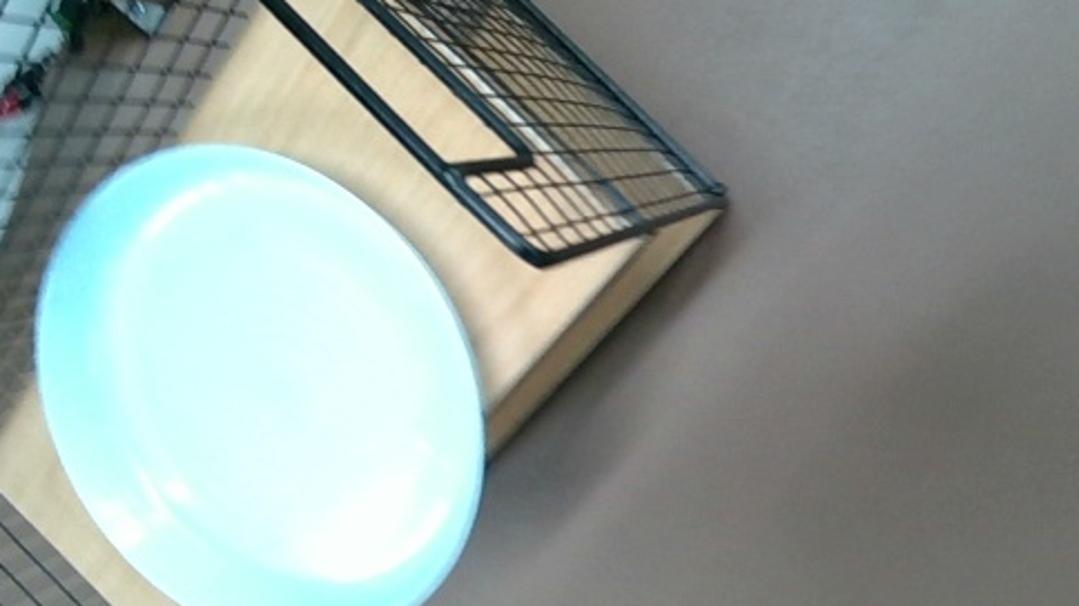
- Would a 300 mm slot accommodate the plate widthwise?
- yes
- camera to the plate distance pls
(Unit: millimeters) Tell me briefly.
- Estimated at 324 mm.
